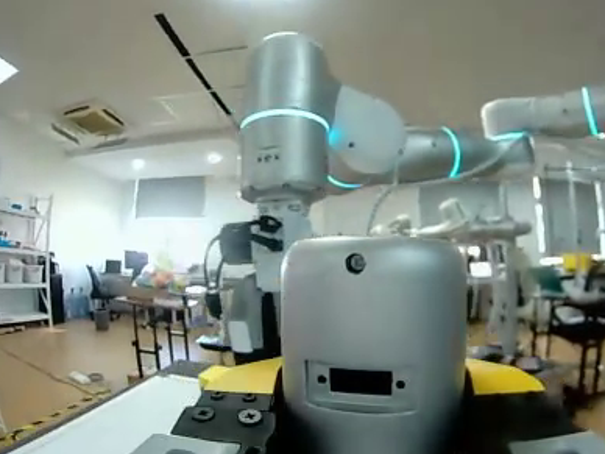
Of the surface at x=562, y=17 and the surface at x=577, y=56, is the latter farther from the camera?
Yes
is the surface at x=159, y=120 behind the surface at x=152, y=379 depth-wise
Yes
Give me the depth of the surface at x=602, y=295. Tell me briefly.
The camera is 1.44 meters from the surface at x=602, y=295.
Not the pixel distance, the real one: how far is the surface at x=577, y=56 from the surface at x=602, y=295? Tell me briefly.
The distance is about 2.02 meters.
Tell me how far into the scene the surface at x=297, y=25 sits, measured from the camera. Tell me briefly.
2.12 meters, roughly.
